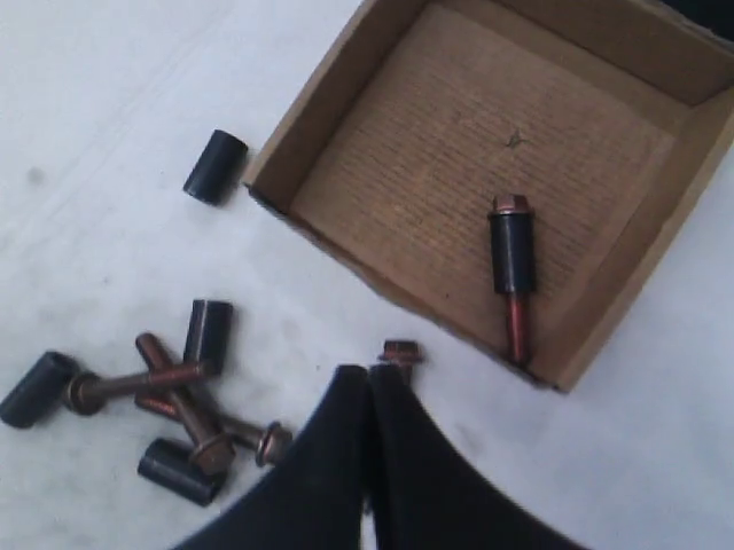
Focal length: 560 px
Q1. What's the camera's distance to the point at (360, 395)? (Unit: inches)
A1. approx. 3.9 inches

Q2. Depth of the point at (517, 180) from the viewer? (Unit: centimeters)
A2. approx. 26.2 centimeters

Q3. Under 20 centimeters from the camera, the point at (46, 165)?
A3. no

